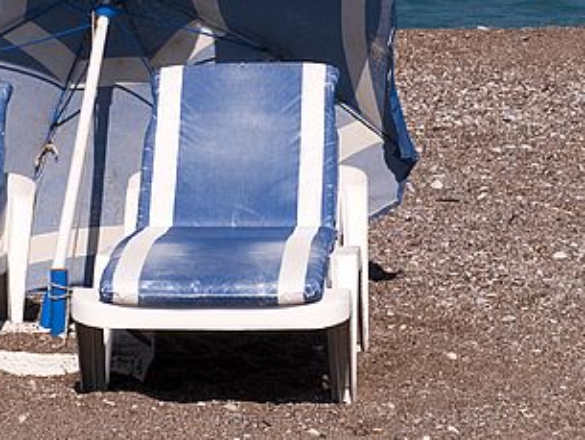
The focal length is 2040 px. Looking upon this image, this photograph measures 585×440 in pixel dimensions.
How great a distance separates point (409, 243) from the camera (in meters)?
8.92

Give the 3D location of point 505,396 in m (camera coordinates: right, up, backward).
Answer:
(0.73, -0.60, -7.01)

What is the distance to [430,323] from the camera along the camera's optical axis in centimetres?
787

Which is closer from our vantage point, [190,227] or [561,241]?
[190,227]

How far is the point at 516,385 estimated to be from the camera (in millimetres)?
7135

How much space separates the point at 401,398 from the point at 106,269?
1.12m

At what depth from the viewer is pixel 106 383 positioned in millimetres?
7027

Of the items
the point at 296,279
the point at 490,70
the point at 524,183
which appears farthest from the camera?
the point at 490,70

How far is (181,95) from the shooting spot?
25.3ft

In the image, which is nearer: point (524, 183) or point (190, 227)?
point (190, 227)

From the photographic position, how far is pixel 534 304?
8056 mm

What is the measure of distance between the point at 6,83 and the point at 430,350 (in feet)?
6.22

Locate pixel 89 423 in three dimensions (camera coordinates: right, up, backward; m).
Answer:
(-0.66, -0.66, -6.63)

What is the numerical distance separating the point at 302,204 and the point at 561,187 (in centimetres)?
263

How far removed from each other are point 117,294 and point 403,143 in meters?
1.57

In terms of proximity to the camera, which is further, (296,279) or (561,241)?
(561,241)

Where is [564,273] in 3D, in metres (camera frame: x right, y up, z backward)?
(1.12, -0.22, -8.44)

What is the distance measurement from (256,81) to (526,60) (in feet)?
16.8

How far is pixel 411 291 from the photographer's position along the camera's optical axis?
8.26 meters

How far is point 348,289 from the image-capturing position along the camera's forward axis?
6.86m

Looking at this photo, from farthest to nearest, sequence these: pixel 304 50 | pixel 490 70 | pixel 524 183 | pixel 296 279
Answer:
1. pixel 490 70
2. pixel 524 183
3. pixel 304 50
4. pixel 296 279

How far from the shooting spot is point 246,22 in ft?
25.9

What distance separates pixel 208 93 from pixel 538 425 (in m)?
1.89
